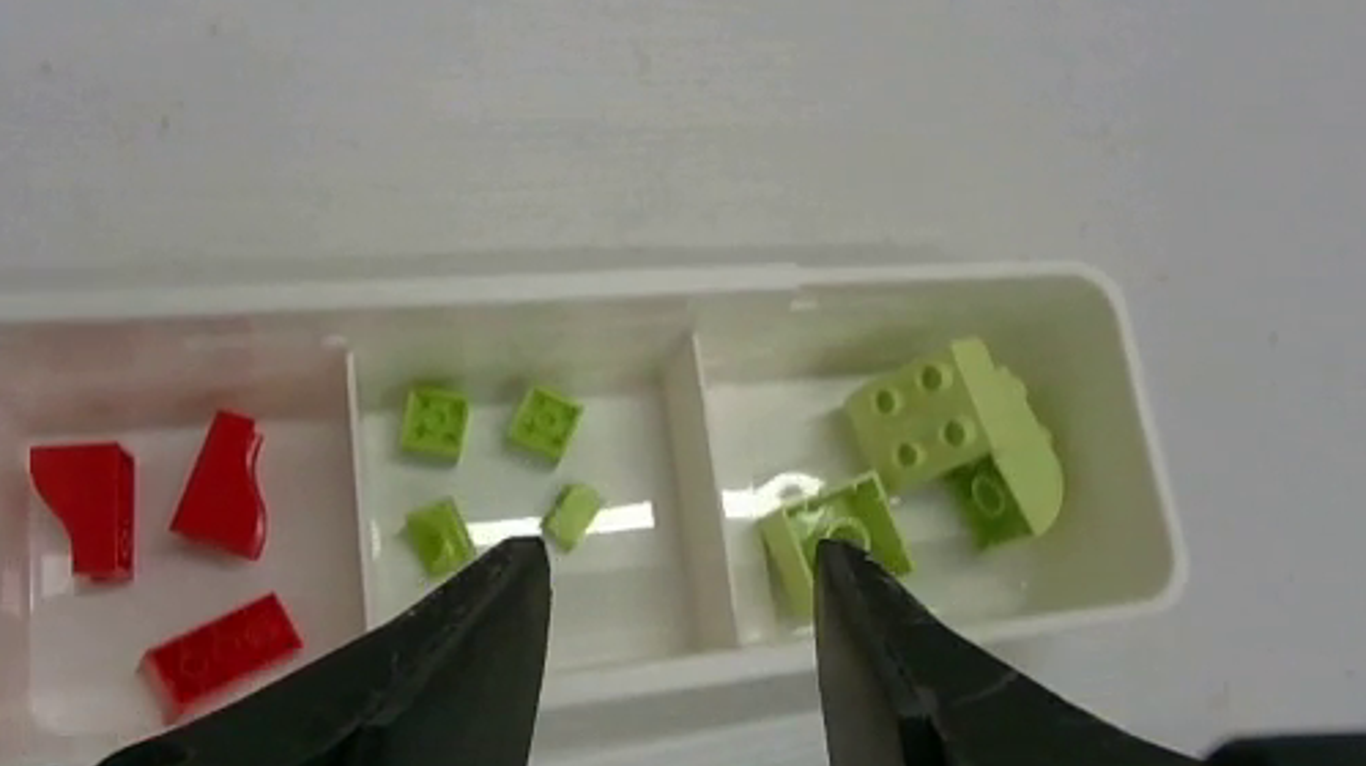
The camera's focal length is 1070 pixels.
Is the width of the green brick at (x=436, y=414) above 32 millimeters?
No.
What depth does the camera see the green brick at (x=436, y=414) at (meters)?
The estimated depth of the green brick at (x=436, y=414) from the camera is 0.283 meters.
